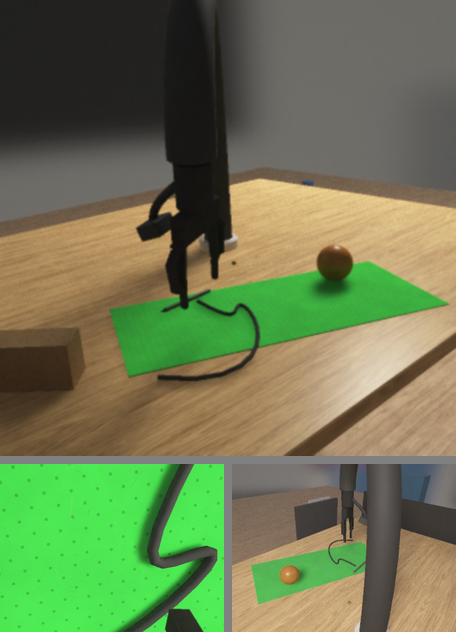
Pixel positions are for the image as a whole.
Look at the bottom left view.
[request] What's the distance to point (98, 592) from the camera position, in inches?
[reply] Roughly 7.1 inches from the viewpoint.
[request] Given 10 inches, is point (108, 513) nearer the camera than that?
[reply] yes
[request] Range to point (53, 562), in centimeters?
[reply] About 16.3 centimeters.
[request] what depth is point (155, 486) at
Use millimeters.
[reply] Roughly 165 millimeters.
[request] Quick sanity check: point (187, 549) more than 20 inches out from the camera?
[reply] no
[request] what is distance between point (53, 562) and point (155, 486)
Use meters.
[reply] Around 0.073 meters, point to point.
